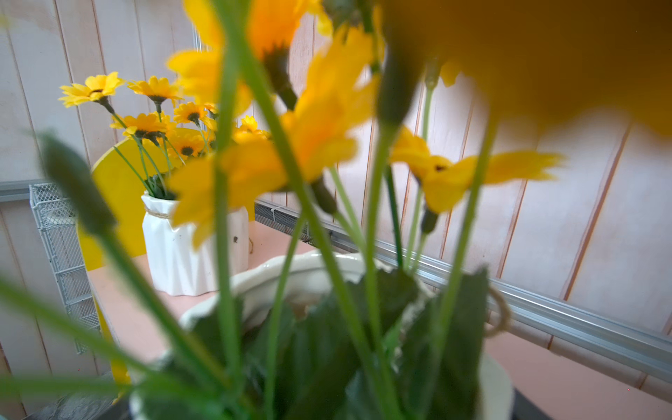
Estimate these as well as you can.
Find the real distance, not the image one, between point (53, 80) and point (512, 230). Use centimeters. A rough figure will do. Approx. 83 cm
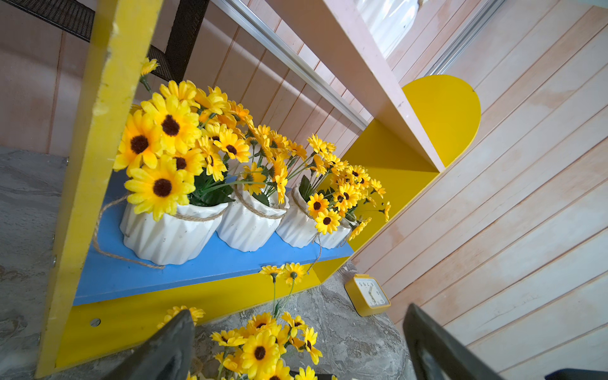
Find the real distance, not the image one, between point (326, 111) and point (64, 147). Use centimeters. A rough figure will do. Approx. 60 cm
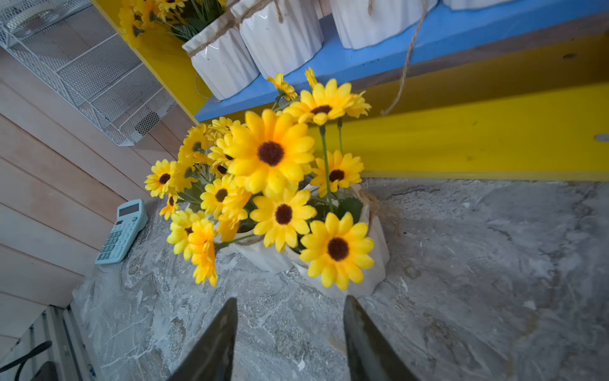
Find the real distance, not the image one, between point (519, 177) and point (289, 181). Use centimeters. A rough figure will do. Approx. 25 cm
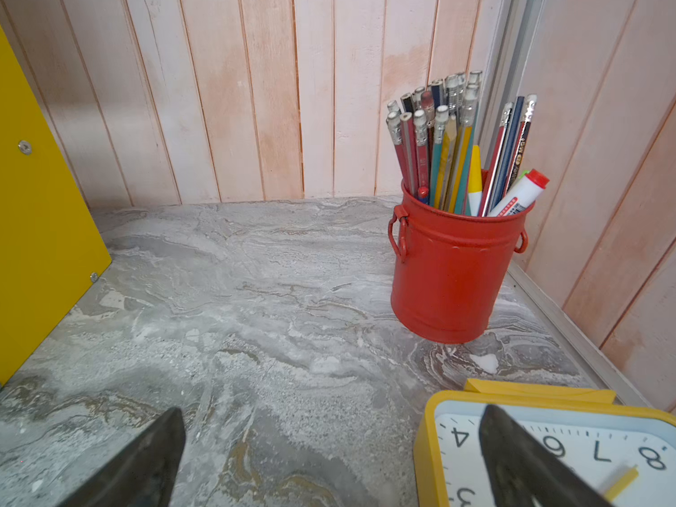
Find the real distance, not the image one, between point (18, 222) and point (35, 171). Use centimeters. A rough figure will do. Approx. 5 cm
